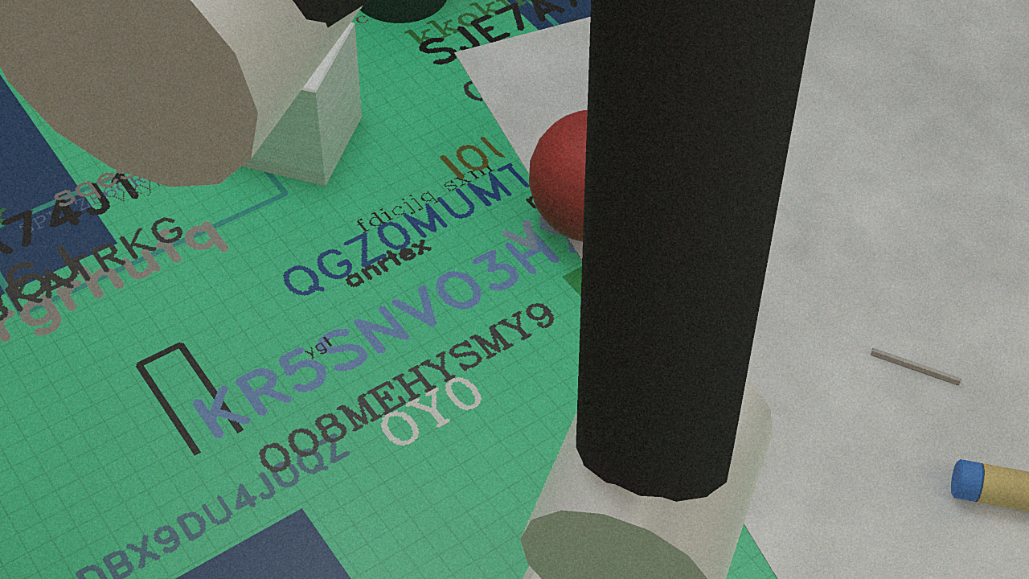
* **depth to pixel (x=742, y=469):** 48 cm
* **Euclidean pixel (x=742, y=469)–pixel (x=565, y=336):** 23 cm
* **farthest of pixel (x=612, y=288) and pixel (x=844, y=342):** pixel (x=844, y=342)
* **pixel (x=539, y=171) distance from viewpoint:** 71 cm
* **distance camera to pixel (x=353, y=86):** 77 cm
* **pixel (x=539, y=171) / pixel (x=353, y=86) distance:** 13 cm
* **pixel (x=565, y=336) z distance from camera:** 70 cm
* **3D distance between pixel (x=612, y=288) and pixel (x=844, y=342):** 35 cm
